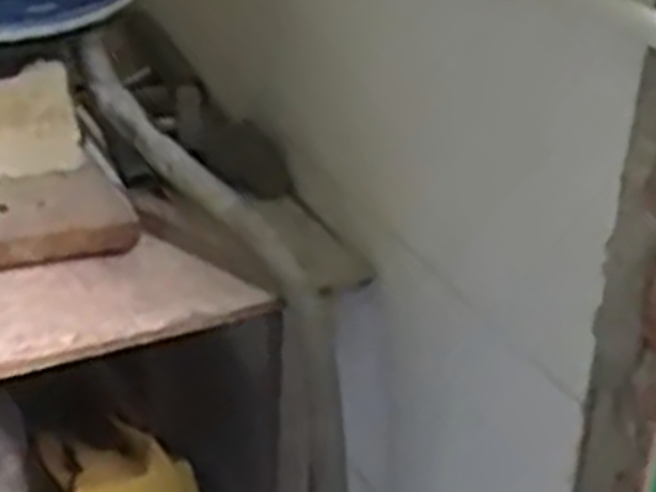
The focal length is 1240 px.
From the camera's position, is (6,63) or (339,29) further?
(339,29)

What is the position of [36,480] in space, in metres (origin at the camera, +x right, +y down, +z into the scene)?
(-0.340, 0.274, 1.464)

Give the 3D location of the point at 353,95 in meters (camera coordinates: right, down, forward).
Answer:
(0.026, -0.150, 1.227)

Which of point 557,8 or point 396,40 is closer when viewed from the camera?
point 557,8

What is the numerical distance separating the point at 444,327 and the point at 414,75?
235 mm

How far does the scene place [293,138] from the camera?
4.139 feet

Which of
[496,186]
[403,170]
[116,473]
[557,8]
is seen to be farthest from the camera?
[116,473]

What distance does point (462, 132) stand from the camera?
111.4 centimetres

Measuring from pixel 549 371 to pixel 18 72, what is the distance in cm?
54.7

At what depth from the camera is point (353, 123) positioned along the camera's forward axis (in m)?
1.221

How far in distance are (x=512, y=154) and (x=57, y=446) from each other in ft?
2.326

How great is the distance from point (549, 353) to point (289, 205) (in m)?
0.341

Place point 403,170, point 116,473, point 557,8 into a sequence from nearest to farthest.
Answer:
1. point 557,8
2. point 403,170
3. point 116,473

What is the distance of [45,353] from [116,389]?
0.528m

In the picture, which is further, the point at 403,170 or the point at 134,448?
the point at 134,448

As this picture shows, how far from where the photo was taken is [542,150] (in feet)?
3.434

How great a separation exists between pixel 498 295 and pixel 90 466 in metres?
0.525

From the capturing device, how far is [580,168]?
1026 mm

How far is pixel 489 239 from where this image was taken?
1101 mm

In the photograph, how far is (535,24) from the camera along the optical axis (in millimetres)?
1011

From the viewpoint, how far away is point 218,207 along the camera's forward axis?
1153mm

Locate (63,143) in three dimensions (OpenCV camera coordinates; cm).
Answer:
(-24.0, -9.3, 112.6)

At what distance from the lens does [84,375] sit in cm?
152.7
